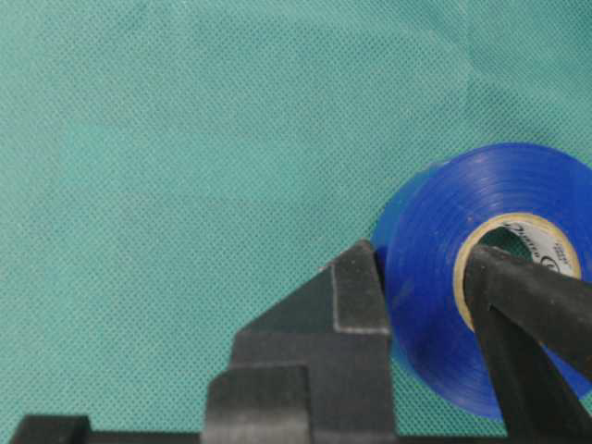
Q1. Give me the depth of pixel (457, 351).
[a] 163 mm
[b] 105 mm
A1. a

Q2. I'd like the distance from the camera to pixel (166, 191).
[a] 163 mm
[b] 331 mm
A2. a

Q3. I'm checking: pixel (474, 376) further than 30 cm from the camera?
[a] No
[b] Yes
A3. a

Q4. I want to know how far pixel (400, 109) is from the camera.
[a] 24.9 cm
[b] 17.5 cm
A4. b

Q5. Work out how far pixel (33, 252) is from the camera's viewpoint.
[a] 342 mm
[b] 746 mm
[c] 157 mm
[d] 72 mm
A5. c

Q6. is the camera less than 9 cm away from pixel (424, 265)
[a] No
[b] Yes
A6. a

